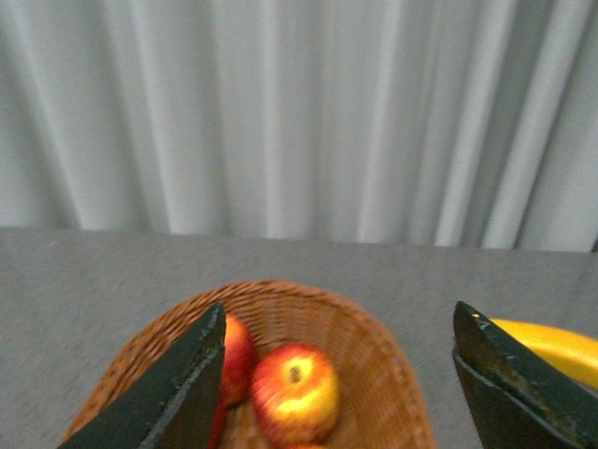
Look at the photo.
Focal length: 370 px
Question: What is the lateral distance, with direction, from the gripper tips to the apple located at (295, 392)?
Answer: 11 mm left

Question: For a straight-on approach to the banana, what lateral and vertical repositioning does the gripper need first?
(A) 248 mm left and 203 mm up
(B) 248 mm right and 203 mm down
(C) 248 mm left and 203 mm down
(D) 248 mm right and 203 mm up
Answer: B

Question: Distance the end effector must still advance to draw even with the apple located at (295, 392)?
(A) 67 mm
(B) 94 mm
Answer: B

Question: How far forward along the tool axis does the banana sit relative to the gripper's fingertips?
(A) 80 mm
(B) 166 mm
(C) 38 mm
Answer: B

